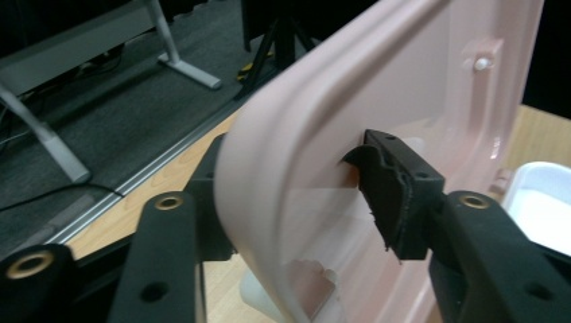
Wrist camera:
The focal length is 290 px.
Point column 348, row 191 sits 11.8 cm from the camera.
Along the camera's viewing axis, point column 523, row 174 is 21.5 cm out.
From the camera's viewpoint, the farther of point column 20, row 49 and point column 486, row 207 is point column 20, row 49.
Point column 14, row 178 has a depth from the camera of 124.7 cm.
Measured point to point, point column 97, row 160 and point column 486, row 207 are 150.7 cm apart.
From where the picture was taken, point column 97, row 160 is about 129.1 cm away.
